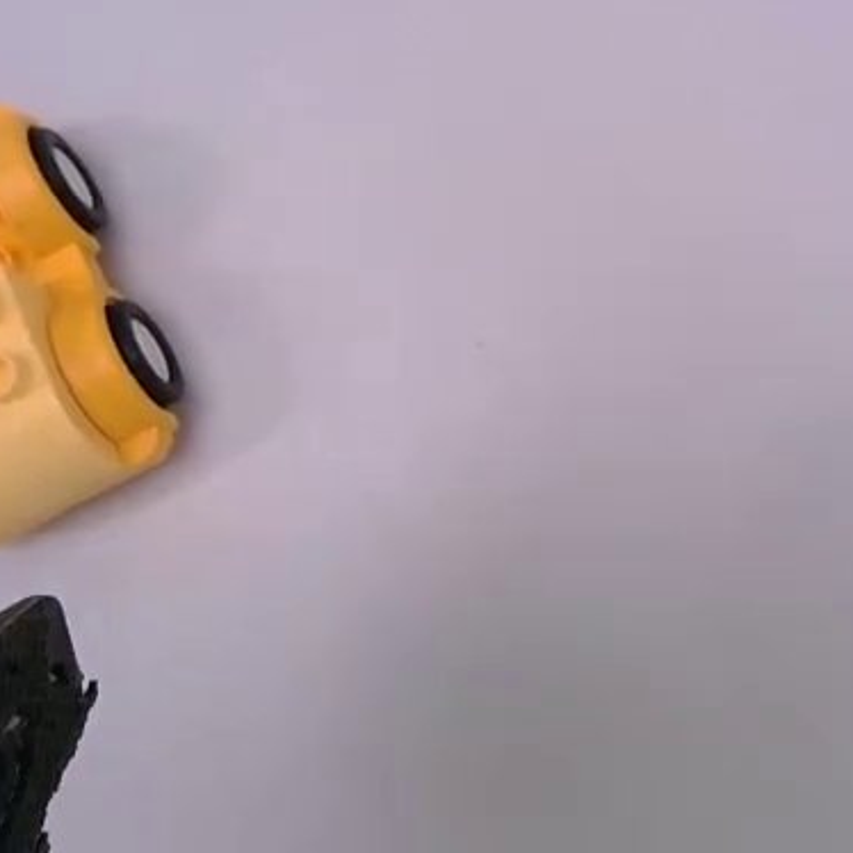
### From the jaws, how far left or right is the pale yellow block near [5, 452], in cm? Round it. Answer in JSON. Positive means right.
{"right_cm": -10}

### From the fingertips, how far forward (along the gripper axis) is the pale yellow block near [5, 452], in cm? Round it. Answer in JSON.
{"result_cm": 8}

